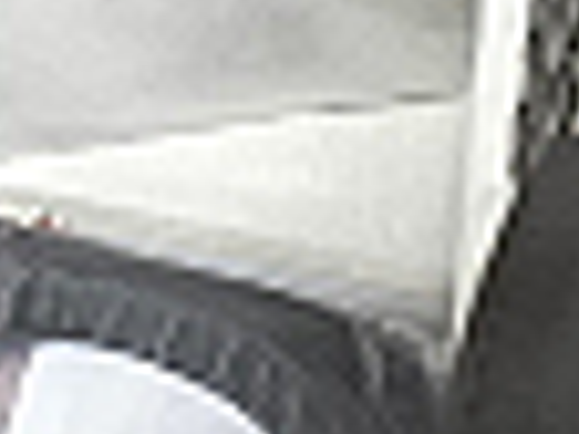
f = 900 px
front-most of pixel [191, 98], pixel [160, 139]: Pixel [191, 98].
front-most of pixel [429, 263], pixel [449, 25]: Pixel [449, 25].
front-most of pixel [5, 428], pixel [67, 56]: Pixel [67, 56].
